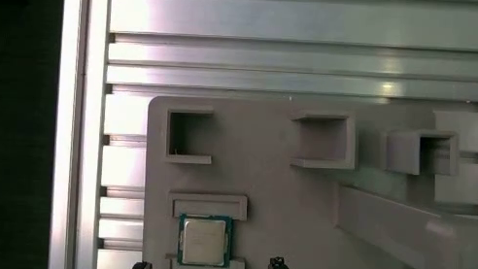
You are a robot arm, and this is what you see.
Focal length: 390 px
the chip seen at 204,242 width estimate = 37 millimeters
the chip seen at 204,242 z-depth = 273 millimeters
